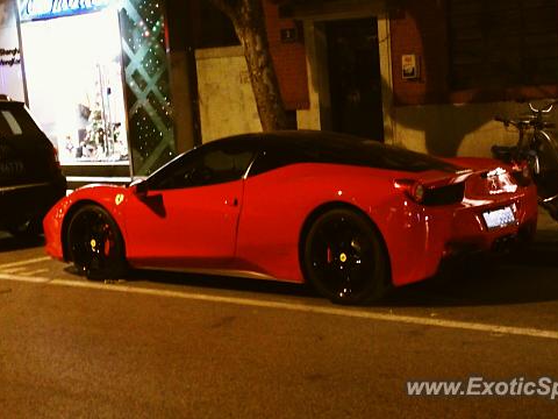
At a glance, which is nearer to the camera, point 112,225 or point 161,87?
point 112,225

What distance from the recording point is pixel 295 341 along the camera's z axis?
21.5ft

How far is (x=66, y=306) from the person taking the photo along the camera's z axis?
813 cm

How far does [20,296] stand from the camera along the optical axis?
8707mm

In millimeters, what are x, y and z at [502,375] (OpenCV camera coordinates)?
(1291, 956, 5512)

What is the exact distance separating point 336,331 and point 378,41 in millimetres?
7984

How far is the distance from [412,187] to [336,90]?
7.94m

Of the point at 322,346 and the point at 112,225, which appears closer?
the point at 322,346

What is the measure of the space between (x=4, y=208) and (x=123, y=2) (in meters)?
6.34

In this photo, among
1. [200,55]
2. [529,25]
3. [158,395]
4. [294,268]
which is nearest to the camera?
[158,395]

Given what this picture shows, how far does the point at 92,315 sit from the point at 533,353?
11.6 ft

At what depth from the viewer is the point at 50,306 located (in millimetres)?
8177

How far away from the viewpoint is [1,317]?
7.88m

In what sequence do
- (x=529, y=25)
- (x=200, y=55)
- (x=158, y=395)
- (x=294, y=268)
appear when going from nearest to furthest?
1. (x=158, y=395)
2. (x=294, y=268)
3. (x=529, y=25)
4. (x=200, y=55)

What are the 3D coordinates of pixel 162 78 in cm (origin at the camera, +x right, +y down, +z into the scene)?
(-197, -220, 1630)

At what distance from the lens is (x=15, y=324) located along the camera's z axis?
758 centimetres

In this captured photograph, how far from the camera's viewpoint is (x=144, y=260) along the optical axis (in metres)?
8.72

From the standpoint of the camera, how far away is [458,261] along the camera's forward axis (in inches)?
280

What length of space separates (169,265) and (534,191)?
10.6 feet

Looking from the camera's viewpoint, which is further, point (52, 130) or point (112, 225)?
point (52, 130)

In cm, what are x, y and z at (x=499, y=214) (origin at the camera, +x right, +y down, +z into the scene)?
(171, 4, 741)

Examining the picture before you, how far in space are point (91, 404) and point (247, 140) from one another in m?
3.30

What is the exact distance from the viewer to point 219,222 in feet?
26.3
